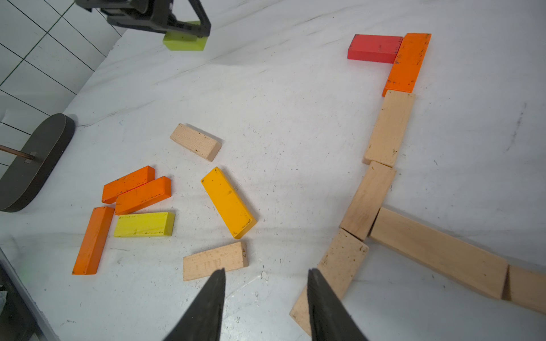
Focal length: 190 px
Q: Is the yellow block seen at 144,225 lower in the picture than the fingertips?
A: no
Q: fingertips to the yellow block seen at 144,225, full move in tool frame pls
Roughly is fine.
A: 0.17 metres to the left, 0.09 metres down and 0.14 metres forward
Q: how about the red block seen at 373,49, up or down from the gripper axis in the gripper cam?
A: up
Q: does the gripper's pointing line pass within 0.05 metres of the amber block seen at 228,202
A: no
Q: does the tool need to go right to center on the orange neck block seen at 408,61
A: yes
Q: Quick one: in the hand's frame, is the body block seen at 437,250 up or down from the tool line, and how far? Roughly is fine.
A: 0.04 metres down
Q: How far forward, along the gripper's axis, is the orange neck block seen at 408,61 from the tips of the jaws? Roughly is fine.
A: 0.20 metres
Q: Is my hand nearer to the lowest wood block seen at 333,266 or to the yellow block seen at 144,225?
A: the lowest wood block
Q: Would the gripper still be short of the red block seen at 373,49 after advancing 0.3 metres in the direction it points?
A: no
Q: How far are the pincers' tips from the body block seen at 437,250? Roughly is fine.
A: 0.16 metres
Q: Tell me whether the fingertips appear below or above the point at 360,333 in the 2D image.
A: above
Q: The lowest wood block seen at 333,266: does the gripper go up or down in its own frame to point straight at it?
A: down
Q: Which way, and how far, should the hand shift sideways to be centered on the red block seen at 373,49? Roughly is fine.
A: 0.14 metres to the right
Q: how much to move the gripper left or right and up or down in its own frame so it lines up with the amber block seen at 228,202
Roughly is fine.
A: 0.05 metres to the left and 0.05 metres down
